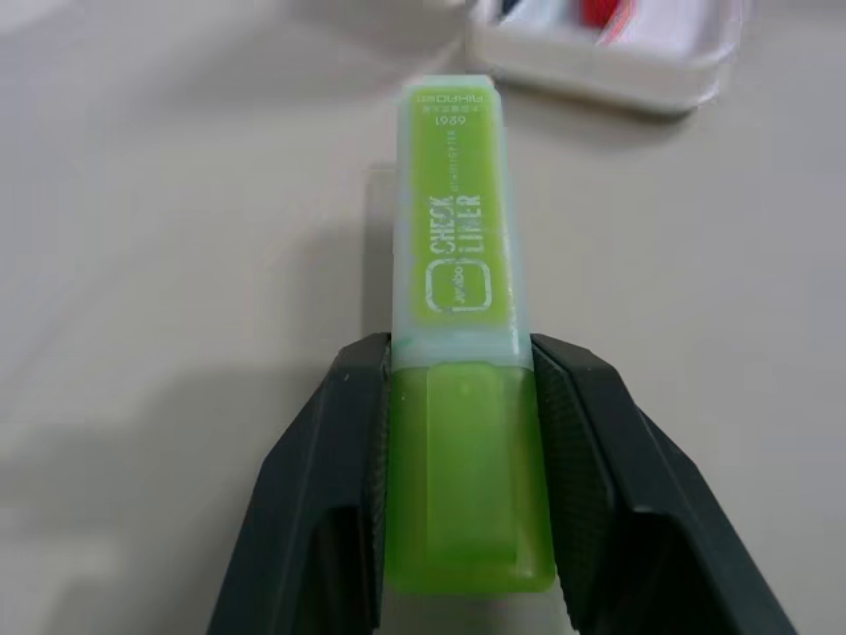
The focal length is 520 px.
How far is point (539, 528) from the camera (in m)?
0.075
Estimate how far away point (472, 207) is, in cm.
10.6
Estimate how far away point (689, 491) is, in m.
0.061
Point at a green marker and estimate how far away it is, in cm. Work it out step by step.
Pixel: (456, 252)
Endpoints: (393, 334), (529, 334)
Size in the image = 529 − 393 = 136 px
True size ≈ 2.4 cm
Distance from the camera = focal length × true size / size in the image = 520 × 2.4 / 136 = 9.2 cm
